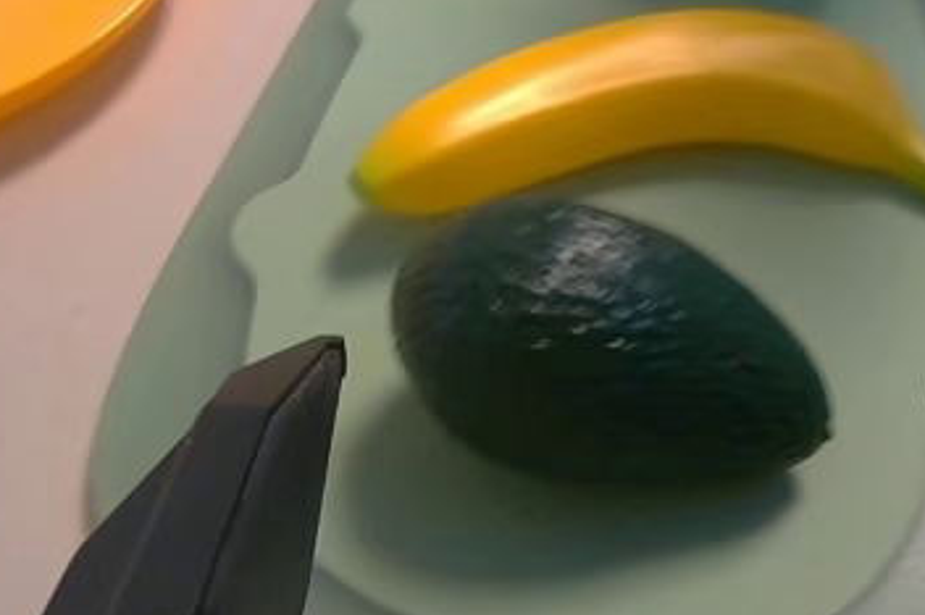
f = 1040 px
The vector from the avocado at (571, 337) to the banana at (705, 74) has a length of 11.7 centimetres.
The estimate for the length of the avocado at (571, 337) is 8.1 centimetres.
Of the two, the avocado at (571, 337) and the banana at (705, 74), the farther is the banana.
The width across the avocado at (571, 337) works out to 5.2 centimetres.
